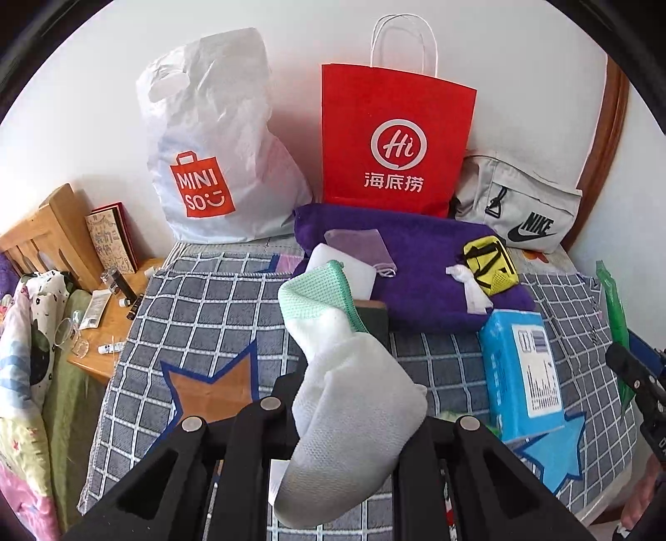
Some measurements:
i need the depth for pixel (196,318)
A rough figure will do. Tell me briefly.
About 31 centimeters from the camera.
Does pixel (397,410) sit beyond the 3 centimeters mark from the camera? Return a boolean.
True
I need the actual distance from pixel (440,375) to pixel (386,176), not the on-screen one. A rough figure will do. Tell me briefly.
Somewhere around 30 centimeters.
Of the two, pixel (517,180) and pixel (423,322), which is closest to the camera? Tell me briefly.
Should be pixel (423,322).
